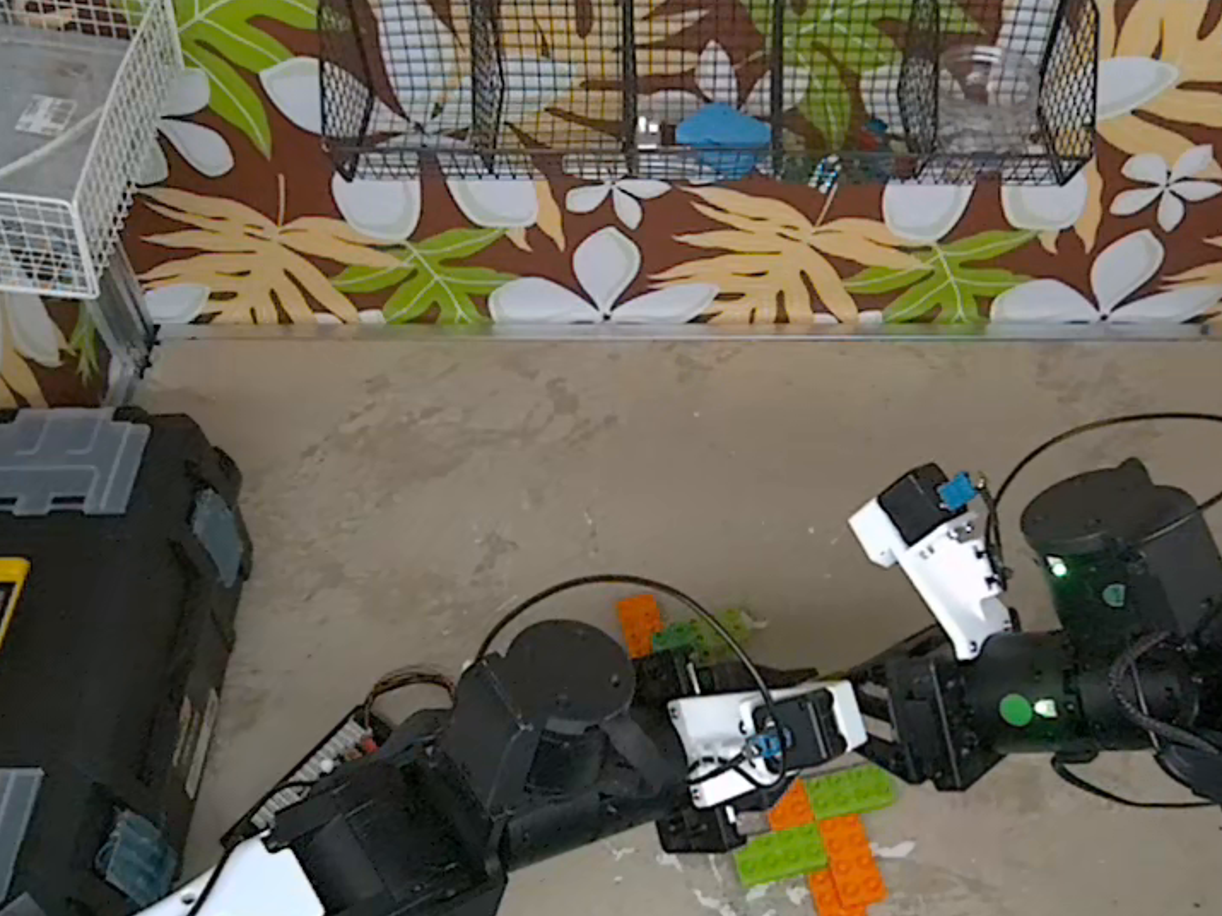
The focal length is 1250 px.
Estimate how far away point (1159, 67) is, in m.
1.046
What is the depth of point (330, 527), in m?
1.089
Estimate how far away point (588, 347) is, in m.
1.240
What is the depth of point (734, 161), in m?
0.917
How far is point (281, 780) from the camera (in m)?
0.924
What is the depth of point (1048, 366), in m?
1.215
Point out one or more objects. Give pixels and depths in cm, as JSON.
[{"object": "black yellow toolbox", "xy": [5, 775], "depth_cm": 75.1}, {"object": "black wire basket", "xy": [886, 43], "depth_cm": 98.8}]
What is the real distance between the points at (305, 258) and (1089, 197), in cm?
74.2
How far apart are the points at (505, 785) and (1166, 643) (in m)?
0.277
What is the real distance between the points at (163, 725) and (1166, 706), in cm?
65.0
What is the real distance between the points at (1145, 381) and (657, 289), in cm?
48.3
